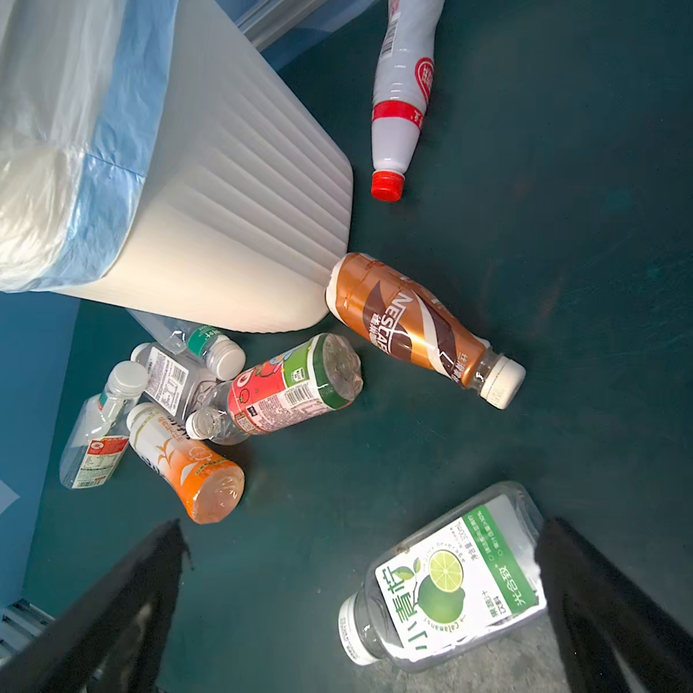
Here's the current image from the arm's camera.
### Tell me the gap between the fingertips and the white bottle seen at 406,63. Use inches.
14.9 inches.

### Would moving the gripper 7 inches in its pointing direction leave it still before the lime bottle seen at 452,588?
Nope.

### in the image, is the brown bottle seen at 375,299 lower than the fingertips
Nope.

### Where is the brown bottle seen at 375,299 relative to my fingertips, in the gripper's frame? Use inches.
Right 0.8 inches; down 1.3 inches; forward 8.4 inches.

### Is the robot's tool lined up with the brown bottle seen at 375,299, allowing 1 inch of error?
Nope.

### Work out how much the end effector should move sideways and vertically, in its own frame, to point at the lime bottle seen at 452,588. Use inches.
Right 2.5 inches; down 6.3 inches.

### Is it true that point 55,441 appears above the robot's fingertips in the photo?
Yep.

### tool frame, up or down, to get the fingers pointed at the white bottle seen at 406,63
Up.

